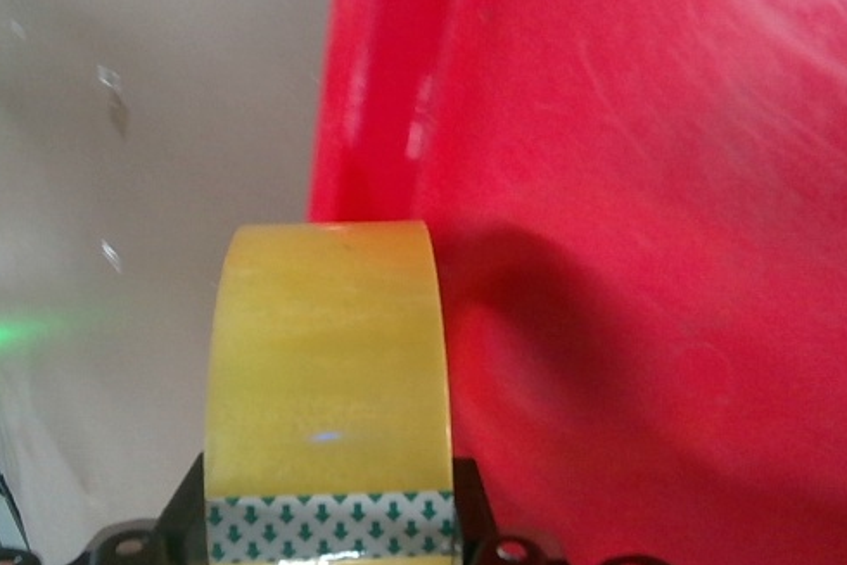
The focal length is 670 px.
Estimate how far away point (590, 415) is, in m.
0.200
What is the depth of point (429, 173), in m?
0.231
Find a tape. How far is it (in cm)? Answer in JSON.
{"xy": [331, 503], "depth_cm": 13.2}
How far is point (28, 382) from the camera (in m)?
0.788
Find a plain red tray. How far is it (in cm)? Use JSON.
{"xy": [652, 114], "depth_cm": 16.9}
